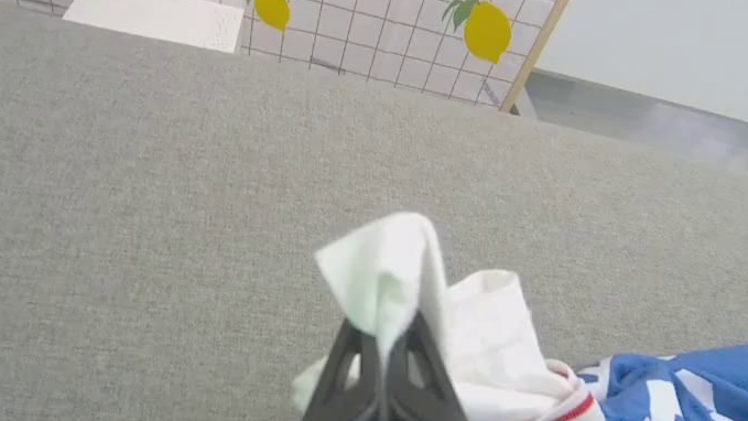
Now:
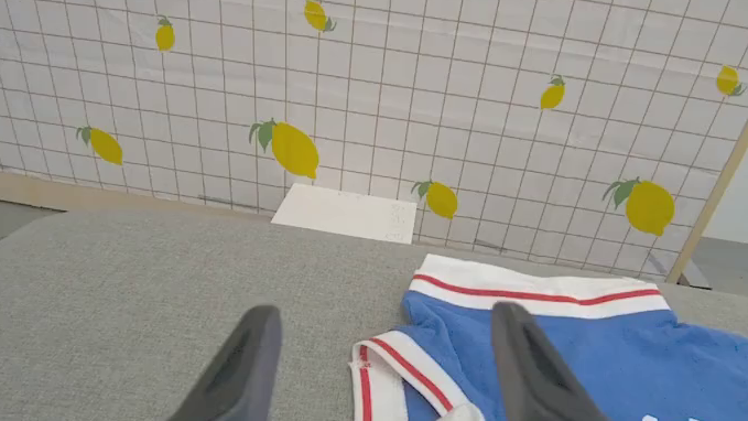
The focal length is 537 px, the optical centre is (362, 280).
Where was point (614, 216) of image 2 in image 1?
[452, 39]
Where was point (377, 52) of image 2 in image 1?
out of view
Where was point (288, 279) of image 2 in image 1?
[10, 73]
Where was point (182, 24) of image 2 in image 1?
out of view
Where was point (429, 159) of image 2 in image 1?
out of view
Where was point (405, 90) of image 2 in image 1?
out of view
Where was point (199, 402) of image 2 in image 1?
on the gripper
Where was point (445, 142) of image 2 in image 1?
out of view
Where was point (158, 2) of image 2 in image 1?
out of view
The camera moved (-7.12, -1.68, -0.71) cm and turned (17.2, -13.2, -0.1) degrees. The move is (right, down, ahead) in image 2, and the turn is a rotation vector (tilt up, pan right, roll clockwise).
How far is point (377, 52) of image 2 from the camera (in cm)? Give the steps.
Same point in image 1: out of view, so can't triangulate
Depth by eye: about 79.5 cm
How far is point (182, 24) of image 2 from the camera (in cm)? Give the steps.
Same point in image 1: out of view, so can't triangulate
Depth by eye: about 81.2 cm
